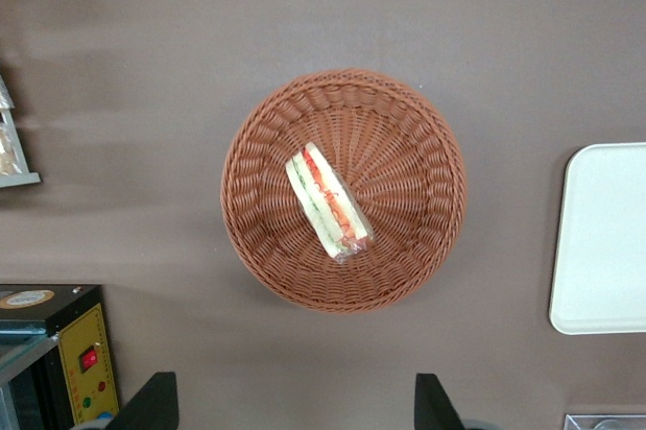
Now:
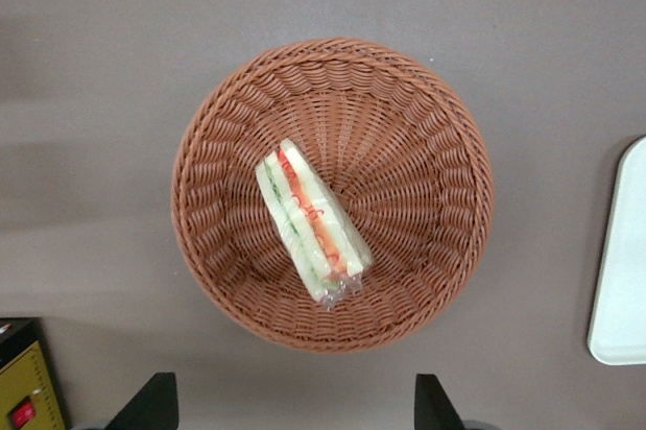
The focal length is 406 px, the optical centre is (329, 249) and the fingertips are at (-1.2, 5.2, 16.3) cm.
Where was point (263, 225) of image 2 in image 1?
[288, 210]
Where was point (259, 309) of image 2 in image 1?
[283, 276]
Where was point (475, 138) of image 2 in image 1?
[452, 143]
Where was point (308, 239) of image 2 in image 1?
[326, 213]
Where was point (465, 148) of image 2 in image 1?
[445, 151]
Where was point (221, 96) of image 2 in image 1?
[265, 108]
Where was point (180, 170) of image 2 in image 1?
[229, 163]
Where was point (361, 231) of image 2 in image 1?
[366, 215]
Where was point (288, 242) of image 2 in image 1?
[311, 216]
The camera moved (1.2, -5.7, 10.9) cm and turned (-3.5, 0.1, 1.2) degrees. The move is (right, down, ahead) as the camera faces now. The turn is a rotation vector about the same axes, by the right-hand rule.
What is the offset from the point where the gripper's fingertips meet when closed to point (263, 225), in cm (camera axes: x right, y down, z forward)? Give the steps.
Same point in image 1: (288, 210)
Lens distortion: small
Without the rotation = (288, 210) rotated by (3.5, -0.1, -1.2) degrees = (286, 186)
Disparity in y = 186 − 225 = -39 px
Pixels from centre = 186 − 249 = -63 px
Depth = (focal length × move down − pixels from centre × move ahead) ÷ disparity = (406 × (-5.7) − (-63) × 10.9) ÷ (-39) = (-2314.2 − (-686.7)) ÷ (-39) = -1627.5 ÷ (-39) = 41.7 cm
Right of the camera = (x − centre x) × depth ÷ focal length = (263 − 329) × 41.7 ÷ 406 = -6.8 cm
Down from the camera = (y − centre y) × depth ÷ focal length = (225 − 249) × 41.7 ÷ 406 = -2.5 cm
From the fingertips = (right, down, depth) − fingertips = (-6.8, -2.5, 41.7) − (-1.2, 5.2, 16.3) = (-5.6, -7.7, 25.4) cm
Would closing now pinch that exact spot? no
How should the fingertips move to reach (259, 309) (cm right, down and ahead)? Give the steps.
Same point in image 1: (283, 276)
Lens distortion: small
Without the rotation = (283, 276) rotated by (3.5, -0.1, -1.2) degrees = (283, 252)
Disparity in y = 252 − 309 = -57 px
Pixels from centre = 252 − 249 = 3 px
Depth = (focal length × move down − pixels from centre × move ahead) ÷ disparity = (406 × (-5.7) − 3 × 10.9) ÷ (-57) = (-2314.2 − 32.7) ÷ (-57) = -2346.9 ÷ (-57) = 41.2 cm
Right of the camera = (x − centre x) × depth ÷ focal length = (259 − 329) × 41.2 ÷ 406 = -7.1 cm
Down from the camera = (y − centre y) × depth ÷ focal length = (309 − 249) × 41.2 ÷ 406 = 6.1 cm
From the fingertips = (right, down, depth) − fingertips = (-7.1, 6.1, 41.2) − (-1.2, 5.2, 16.3) = (-5.9, 0.9, 24.9) cm
Would closing now pinch that exact spot? no
